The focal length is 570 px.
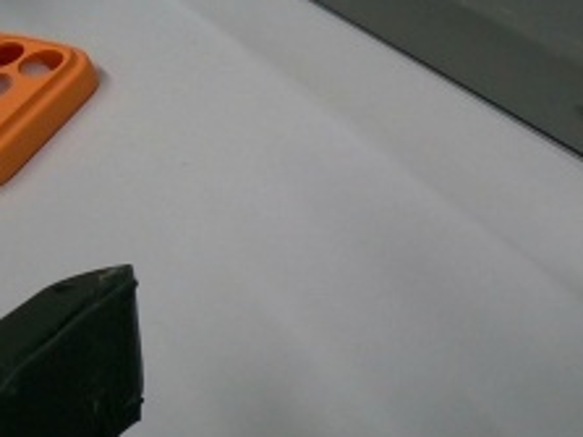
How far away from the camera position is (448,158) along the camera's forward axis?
18.5 cm

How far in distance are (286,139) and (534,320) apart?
10.4 centimetres

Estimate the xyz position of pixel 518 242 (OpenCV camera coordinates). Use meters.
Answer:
(0.067, 0.007, 0.159)

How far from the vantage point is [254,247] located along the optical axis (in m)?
0.174

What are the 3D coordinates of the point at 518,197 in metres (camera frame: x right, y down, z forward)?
(0.071, -0.007, 0.170)

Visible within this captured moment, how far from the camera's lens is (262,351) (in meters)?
0.151

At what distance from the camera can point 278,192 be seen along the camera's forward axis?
0.187 m

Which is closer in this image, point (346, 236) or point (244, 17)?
point (346, 236)

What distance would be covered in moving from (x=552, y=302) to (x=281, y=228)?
0.082 m

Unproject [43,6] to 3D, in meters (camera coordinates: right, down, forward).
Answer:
(-0.118, -0.102, 0.292)

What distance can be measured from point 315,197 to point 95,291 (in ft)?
0.364

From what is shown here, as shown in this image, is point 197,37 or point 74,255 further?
point 197,37

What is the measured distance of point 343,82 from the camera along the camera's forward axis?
0.718 feet

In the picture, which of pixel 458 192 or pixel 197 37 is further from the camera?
pixel 197 37

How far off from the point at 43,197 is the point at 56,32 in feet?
0.351

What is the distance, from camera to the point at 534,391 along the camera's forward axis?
5.16 inches

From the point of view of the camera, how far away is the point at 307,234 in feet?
0.571

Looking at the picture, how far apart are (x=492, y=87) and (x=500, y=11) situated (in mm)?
52

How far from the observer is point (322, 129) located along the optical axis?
203 millimetres

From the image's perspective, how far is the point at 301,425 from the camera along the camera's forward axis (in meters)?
0.136

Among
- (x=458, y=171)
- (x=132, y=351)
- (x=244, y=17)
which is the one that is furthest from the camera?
(x=244, y=17)

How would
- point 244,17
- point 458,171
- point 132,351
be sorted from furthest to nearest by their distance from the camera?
point 244,17, point 458,171, point 132,351

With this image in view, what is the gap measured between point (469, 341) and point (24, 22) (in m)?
0.253
